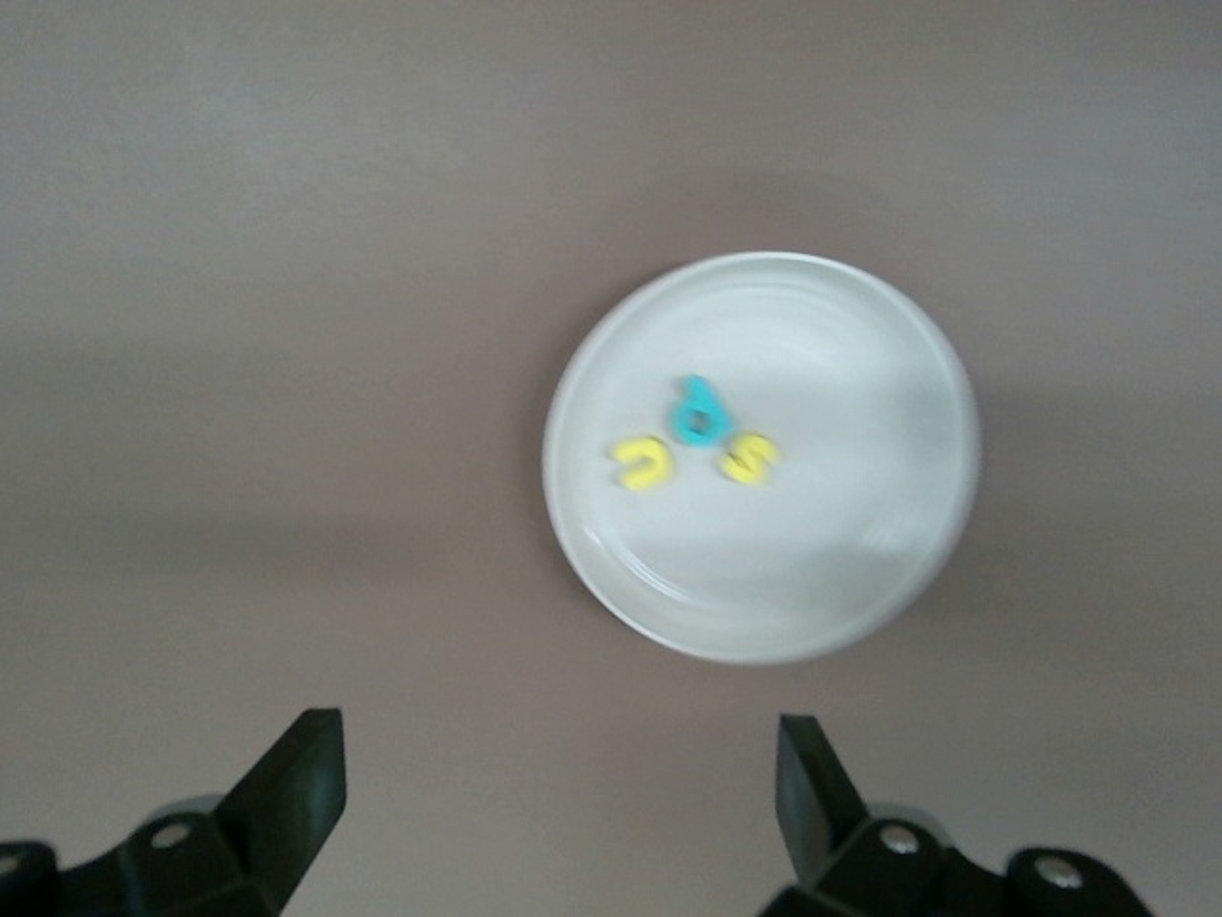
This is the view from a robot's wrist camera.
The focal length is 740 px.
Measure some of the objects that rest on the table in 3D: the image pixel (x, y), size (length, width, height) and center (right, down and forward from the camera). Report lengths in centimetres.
1. white plate: [869, 411], [19.8, 19.7, 2.3], [7.0, 0.5, 35.8] cm

